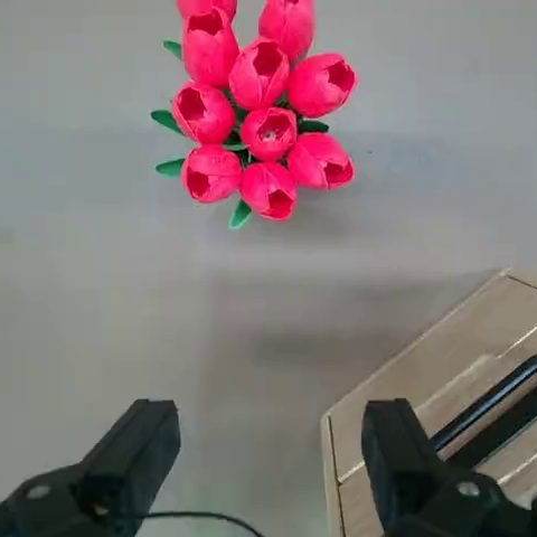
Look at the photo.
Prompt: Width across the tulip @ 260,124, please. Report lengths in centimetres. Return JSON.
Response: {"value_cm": 3.3}

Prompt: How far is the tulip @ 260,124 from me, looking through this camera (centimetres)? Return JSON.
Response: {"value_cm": 23.9}

